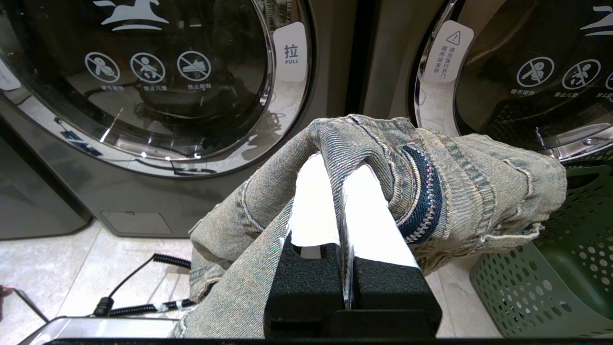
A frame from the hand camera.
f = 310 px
Relative to the camera, the spot at x=454, y=273 sits at a depth of 86.0 cm.
The distance from the camera to the spot at x=541, y=294 is 58.3 cm.
Depth-wise, of the spot at x=129, y=75 and the spot at x=88, y=185, the nearer is the spot at x=129, y=75.
The Euclidean distance from the spot at x=337, y=17 to the spot at x=454, y=273 measures 73.9 cm.
